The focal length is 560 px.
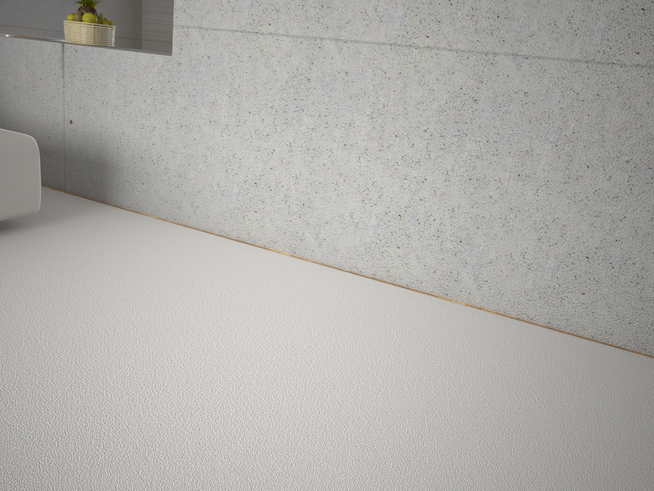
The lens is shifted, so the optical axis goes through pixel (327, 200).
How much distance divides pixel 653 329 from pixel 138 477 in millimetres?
2105

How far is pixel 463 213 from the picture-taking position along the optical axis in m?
2.69

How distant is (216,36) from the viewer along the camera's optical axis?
3.17m

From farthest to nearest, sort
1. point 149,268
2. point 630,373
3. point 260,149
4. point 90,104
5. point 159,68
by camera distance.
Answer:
point 90,104 > point 159,68 > point 260,149 > point 149,268 > point 630,373

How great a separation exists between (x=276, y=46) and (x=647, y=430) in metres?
2.36

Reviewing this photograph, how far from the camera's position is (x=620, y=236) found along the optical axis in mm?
2398

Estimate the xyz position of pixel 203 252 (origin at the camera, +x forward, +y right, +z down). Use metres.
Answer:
(3.09, -0.68, 0.28)

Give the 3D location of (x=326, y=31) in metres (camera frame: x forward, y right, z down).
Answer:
(2.86, 0.00, -0.85)

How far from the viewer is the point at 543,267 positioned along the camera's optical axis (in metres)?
2.56

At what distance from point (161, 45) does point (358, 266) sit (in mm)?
6743

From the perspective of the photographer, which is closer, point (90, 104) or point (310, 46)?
point (310, 46)

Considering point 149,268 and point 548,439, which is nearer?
point 548,439

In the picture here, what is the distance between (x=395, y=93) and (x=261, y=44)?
81 cm

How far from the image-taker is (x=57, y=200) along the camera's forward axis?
12.3 ft

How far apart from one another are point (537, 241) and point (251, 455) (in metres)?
1.61

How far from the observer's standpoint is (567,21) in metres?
2.35

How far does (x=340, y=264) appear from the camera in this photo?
305 cm

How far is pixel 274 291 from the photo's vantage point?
2671 millimetres

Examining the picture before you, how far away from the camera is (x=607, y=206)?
2.40 meters

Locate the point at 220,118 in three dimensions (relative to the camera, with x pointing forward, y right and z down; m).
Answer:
(3.25, -0.61, -0.47)

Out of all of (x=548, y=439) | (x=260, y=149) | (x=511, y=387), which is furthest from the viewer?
(x=260, y=149)

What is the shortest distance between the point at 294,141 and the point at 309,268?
27.1 inches

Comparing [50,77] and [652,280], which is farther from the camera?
[50,77]
